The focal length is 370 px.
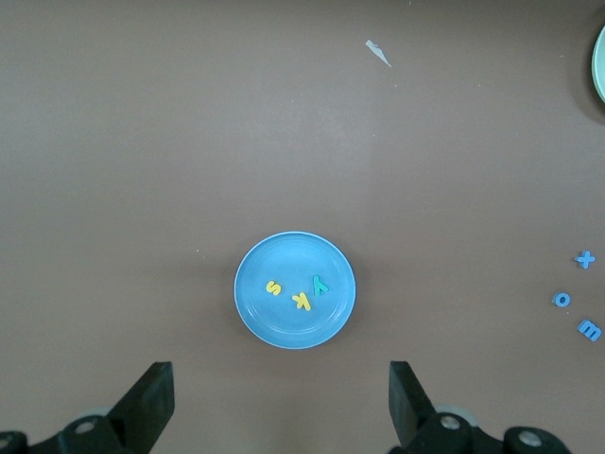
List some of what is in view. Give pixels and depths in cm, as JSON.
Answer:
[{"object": "blue plate", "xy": [284, 332], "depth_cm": 61.7}]

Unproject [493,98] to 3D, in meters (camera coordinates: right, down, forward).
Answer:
(0.303, -0.213, 0.585)

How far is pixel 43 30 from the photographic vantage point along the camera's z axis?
22.13 inches

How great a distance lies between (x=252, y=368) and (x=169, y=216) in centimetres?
29.8

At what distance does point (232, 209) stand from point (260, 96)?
185 millimetres

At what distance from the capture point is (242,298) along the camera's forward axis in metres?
0.602

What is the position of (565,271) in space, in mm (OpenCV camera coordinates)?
(448, 70, 624)

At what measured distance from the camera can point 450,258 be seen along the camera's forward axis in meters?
0.619

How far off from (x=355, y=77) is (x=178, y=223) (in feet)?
1.220

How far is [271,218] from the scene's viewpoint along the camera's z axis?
0.605m

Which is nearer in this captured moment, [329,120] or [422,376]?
[329,120]

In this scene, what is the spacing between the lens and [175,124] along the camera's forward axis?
0.583 m

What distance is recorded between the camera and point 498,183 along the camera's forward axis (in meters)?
0.603

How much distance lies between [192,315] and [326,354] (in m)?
0.241

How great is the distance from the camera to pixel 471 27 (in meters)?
0.571

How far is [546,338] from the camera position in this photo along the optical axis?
0.639m

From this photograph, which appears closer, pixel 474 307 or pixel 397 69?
pixel 397 69

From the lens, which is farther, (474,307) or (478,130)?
(474,307)
